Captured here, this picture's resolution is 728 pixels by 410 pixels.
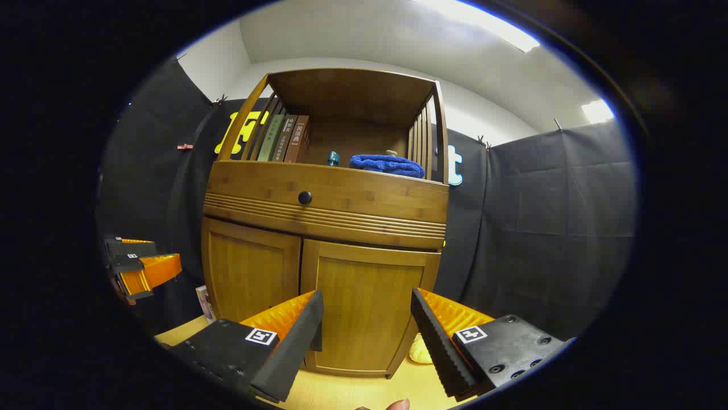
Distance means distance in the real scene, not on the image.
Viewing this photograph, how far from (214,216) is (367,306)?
39.0cm

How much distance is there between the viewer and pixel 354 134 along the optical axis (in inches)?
29.05

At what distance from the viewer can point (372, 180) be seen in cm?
32.9

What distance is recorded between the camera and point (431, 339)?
0.246ft

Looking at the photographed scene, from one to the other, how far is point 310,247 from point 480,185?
1118 mm

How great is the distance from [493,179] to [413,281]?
105.0 centimetres

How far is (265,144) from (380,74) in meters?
0.456

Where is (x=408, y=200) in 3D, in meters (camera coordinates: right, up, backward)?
(0.081, 0.020, -0.331)

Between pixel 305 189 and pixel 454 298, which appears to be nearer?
pixel 305 189

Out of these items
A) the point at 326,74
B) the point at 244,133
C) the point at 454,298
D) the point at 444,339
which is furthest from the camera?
the point at 454,298

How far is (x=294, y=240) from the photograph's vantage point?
310mm

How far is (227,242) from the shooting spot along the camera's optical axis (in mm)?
299

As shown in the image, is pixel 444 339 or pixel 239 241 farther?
pixel 239 241

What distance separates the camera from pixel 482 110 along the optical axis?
113.1 cm

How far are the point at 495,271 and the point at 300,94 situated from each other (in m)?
1.353

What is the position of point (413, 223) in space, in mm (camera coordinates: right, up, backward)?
(90, -29, -328)

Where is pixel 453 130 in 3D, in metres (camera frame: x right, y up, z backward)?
(0.600, 0.607, -1.029)

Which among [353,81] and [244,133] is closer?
[353,81]

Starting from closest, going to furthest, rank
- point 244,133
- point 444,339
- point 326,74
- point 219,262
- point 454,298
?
point 444,339 → point 219,262 → point 326,74 → point 244,133 → point 454,298

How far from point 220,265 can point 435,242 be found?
46.6cm

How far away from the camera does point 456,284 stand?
0.937 metres

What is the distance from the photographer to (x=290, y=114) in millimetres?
656

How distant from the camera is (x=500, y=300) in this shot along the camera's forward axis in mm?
673
